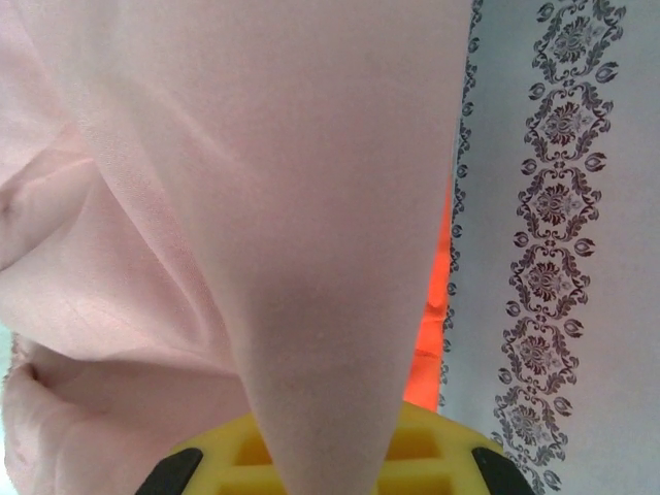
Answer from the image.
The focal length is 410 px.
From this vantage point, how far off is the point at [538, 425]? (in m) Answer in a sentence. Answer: From the viewpoint of this photo, the point at [538, 425] is 0.313 meters away.
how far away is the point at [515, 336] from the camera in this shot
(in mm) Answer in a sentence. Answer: The point at [515, 336] has a depth from the camera of 335 millimeters.
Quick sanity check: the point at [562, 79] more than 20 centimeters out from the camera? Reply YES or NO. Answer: YES.
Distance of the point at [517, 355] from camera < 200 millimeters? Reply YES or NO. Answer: NO.
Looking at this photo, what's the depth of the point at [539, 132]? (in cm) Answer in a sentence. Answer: The point at [539, 132] sits 31.5 centimeters from the camera.
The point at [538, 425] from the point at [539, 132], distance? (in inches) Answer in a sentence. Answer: Measured in 3D, the distance from the point at [538, 425] to the point at [539, 132] is 9.0 inches.
